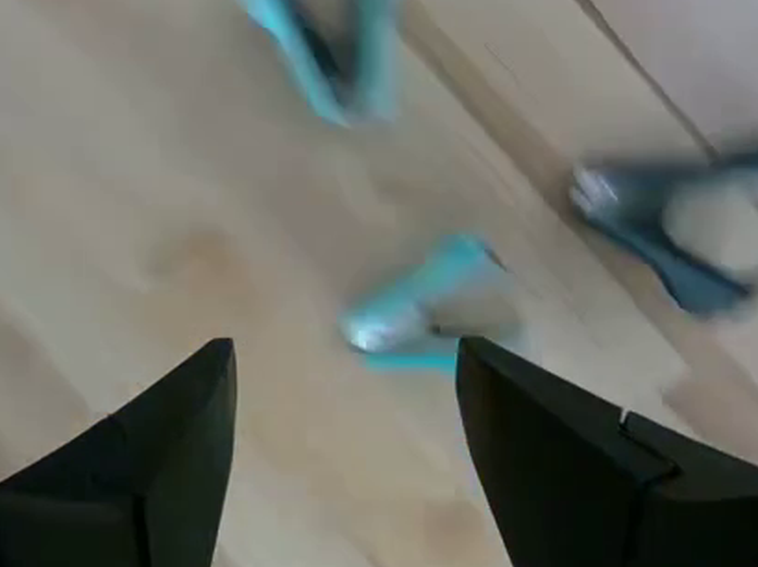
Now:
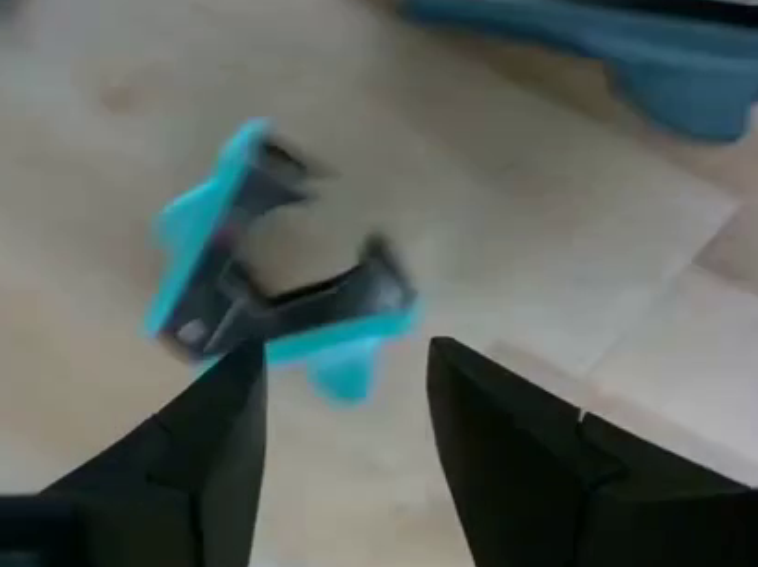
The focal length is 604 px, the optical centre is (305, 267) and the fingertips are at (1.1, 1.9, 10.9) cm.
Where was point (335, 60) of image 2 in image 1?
[527, 219]
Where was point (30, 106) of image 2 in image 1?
[338, 174]
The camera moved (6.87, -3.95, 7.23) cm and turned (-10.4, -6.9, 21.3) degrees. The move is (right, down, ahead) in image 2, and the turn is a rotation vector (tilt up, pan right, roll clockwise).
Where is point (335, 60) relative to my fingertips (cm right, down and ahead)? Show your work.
Match in image 1: (527, 219)
Lens distortion: small
With the camera's turn undone = (527, 219) rotated by (10.4, 6.9, -21.3) degrees = (567, 2)
Shift in x = 567 − 335 = 232 px
Pixels from centre = 567 − 305 = 262 px
Depth = (focal length × move right − pixels from centre × move ahead) ÷ shift = (604 × 6.87 − 262 × 7.23) ÷ 232 = (4149.48 − 1894.26) ÷ 232 = 2255.22 ÷ 232 = 9.7 cm
Right of the camera = (x − centre x) × depth ÷ focal length = (335 − 305) × 9.7 ÷ 604 = 0.5 cm
Down from the camera = (y − centre y) × depth ÷ focal length = (60 − 267) × 9.7 ÷ 604 = -3.3 cm
Offset = (right, down, depth) − fingertips = (0.5, -3.3, 9.7) − (1.1, 1.9, 10.9) = (-0.6, -5.2, -1.2) cm
If I closed now, would that point be between the fingertips? no
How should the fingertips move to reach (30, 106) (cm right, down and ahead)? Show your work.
Match in image 1: (338, 174)
Lens distortion: small
With the camera's turn undone = (338, 174) rotated by (10.4, 6.9, -21.3) degrees = (354, 38)
Shift in x = 354 − 30 = 324 px
Pixels from centre = 354 − 305 = 49 px
Depth = (focal length × move right − pixels from centre × move ahead) ÷ shift = (604 × 6.87 − 49 × 7.23) ÷ 324 = (4149.48 − 354.27) ÷ 324 = 3795.21 ÷ 324 = 11.7 cm
Right of the camera = (x − centre x) × depth ÷ focal length = (30 − 305) × 11.7 ÷ 604 = -5.3 cm
Down from the camera = (y − centre y) × depth ÷ focal length = (106 − 267) × 11.7 ÷ 604 = -3.1 cm
Offset = (right, down, depth) − fingertips = (-5.3, -3.1, 11.7) − (1.1, 1.9, 10.9) = (-6.4, -5.0, 0.8) cm
If I closed now, would that point be between the fingertips? no
